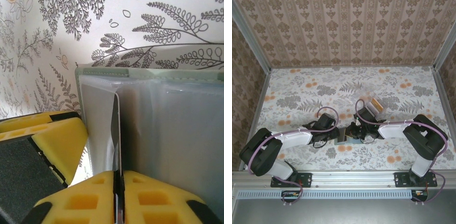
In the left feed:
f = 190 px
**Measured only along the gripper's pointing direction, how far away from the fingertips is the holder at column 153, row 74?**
approx. 0.02 meters

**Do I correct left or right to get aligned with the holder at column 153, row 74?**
right

